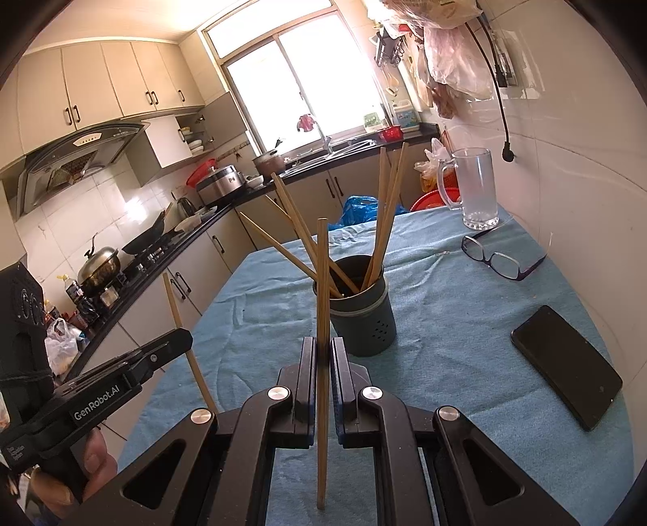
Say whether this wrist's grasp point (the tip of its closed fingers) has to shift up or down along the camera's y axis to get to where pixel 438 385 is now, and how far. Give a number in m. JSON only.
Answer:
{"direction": "down", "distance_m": 0.075}

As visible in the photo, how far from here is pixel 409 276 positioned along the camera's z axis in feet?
1.26

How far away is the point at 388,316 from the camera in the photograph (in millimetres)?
275

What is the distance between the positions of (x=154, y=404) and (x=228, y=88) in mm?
2317

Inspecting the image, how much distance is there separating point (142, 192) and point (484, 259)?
2.02m

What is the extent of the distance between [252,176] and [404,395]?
2.12 metres

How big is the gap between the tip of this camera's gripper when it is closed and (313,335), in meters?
0.23

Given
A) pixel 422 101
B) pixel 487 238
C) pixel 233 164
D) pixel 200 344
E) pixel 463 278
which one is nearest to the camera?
pixel 463 278

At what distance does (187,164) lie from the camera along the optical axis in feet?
5.77

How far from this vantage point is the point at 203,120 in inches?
67.57

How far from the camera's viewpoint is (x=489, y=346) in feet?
0.74

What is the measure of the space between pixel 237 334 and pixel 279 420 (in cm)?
38.8

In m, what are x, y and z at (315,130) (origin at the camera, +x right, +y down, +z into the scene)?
(-0.028, -1.221, 1.781)

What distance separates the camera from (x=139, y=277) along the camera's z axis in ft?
3.17

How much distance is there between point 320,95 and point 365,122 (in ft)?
1.44

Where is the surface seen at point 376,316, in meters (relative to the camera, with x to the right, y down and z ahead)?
(0.062, 0.039, 0.260)

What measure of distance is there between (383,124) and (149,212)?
1889mm

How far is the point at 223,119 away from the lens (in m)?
1.71

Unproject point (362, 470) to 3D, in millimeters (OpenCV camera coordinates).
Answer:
(41, 177, 179)

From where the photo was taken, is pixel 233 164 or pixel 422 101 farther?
pixel 233 164

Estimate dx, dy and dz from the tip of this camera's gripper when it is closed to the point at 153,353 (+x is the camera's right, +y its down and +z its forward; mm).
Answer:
(-115, 14, 9)

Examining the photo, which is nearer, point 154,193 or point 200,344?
point 200,344

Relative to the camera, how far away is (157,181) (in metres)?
1.56

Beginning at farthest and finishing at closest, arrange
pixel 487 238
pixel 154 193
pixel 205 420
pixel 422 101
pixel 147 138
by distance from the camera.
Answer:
pixel 154 193
pixel 147 138
pixel 422 101
pixel 487 238
pixel 205 420

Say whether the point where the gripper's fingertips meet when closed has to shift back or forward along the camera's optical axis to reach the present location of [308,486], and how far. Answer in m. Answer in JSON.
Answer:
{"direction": "forward", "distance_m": 0.049}

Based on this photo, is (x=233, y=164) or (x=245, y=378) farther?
(x=233, y=164)

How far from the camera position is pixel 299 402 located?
7.5 centimetres
